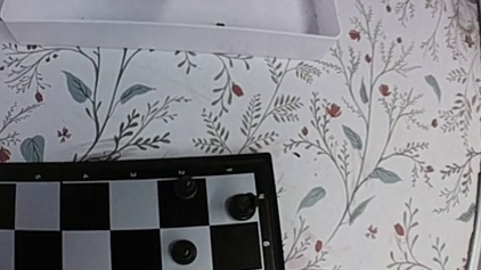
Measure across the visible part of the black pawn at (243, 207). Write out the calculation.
Real span: about 2.0 cm
Edge pixels: (226, 207), (257, 207)
Span in the image = 257 - 226 = 31 px
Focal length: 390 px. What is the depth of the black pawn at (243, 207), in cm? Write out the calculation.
Depth = focal length * real span / span in the image = 390 * 2.0 / 31 = 25.2 cm
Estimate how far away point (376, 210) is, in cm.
26.3
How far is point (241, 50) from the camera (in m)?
0.302
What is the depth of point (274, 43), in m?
0.288
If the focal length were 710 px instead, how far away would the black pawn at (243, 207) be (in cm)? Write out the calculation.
Depth = focal length * real span / span in the image = 710 * 2.0 / 31 = 45.8 cm
